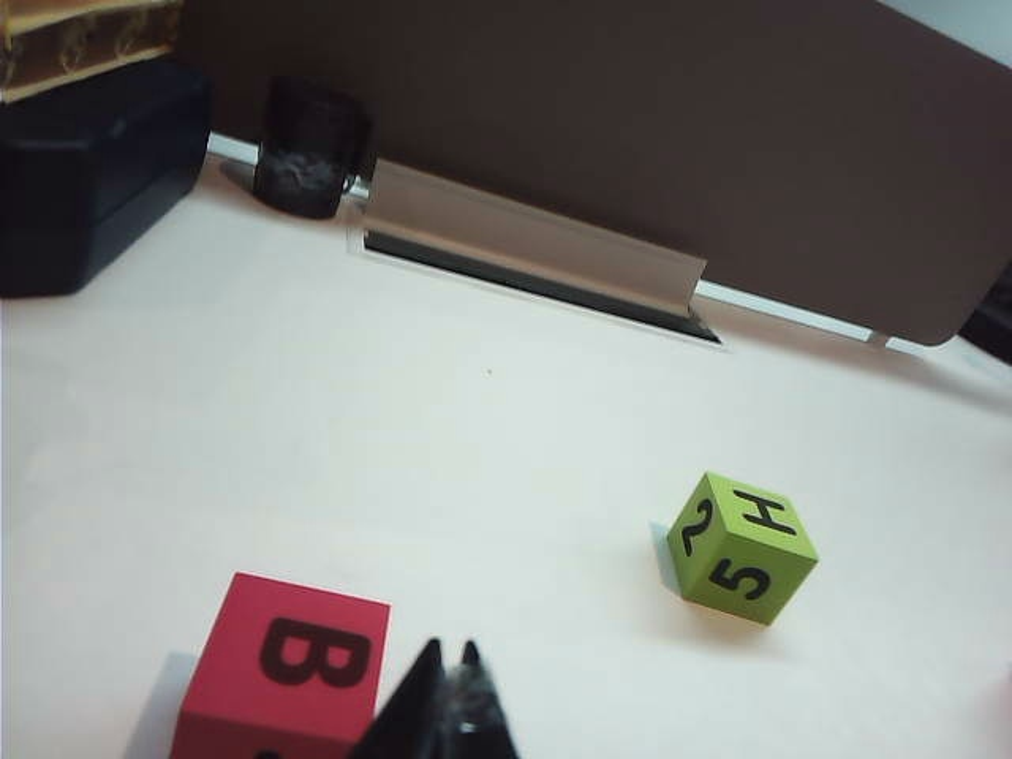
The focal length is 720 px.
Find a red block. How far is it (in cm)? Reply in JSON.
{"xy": [286, 679], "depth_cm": 20.2}
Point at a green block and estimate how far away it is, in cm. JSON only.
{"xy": [743, 552], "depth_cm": 35.7}
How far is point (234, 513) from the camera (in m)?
0.32
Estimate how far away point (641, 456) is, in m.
0.49
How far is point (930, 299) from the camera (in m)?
0.91
